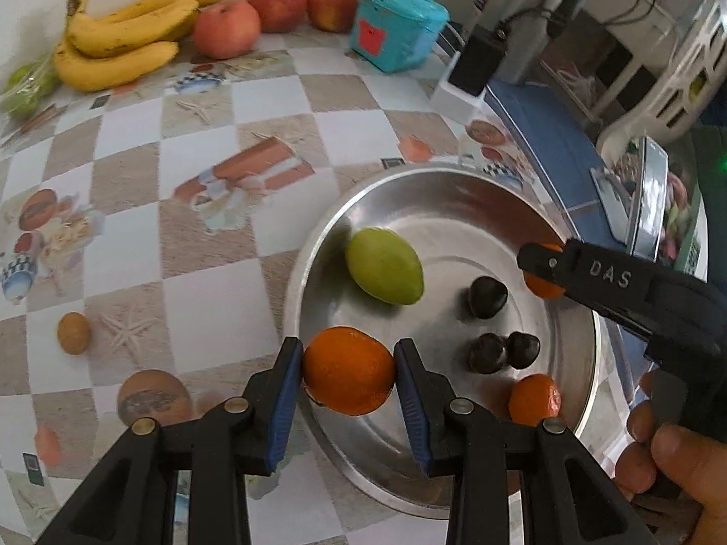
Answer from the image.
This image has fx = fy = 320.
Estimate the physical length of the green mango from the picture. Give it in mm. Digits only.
52
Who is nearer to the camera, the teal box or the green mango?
green mango
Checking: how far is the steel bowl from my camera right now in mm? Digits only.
216
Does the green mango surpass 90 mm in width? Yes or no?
no
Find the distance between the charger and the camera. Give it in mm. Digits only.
232
